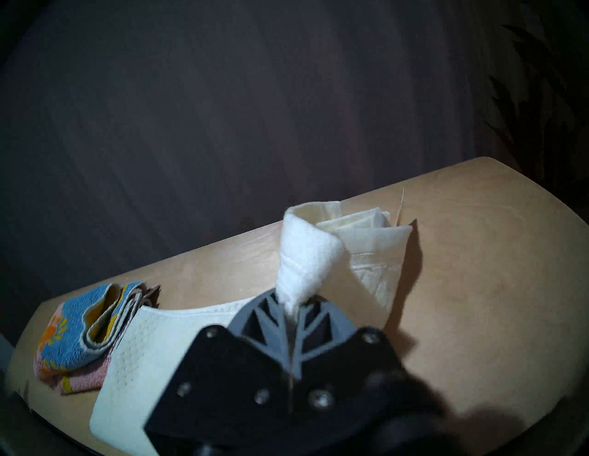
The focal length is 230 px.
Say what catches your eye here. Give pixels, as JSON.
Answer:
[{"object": "small peak", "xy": [306, 250]}]

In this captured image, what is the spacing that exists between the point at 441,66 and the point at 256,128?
68.0 centimetres

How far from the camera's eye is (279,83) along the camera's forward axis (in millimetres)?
693

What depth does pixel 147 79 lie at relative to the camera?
2.212 feet

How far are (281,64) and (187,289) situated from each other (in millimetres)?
708

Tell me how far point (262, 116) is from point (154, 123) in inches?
16.01

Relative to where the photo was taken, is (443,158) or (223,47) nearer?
(223,47)

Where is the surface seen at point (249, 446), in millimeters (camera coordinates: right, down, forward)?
(-9, 46, 39)

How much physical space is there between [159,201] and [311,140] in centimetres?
69.2

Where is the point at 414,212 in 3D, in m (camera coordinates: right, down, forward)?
(0.159, -0.018, 0.278)

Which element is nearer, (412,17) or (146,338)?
(146,338)

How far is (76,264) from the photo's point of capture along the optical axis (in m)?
1.105

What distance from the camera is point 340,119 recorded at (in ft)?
2.473

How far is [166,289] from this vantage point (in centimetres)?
34.2

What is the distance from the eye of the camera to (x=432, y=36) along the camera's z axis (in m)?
0.588

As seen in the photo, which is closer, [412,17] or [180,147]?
[412,17]

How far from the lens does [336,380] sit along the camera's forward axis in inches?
2.24

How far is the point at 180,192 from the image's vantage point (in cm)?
91.5
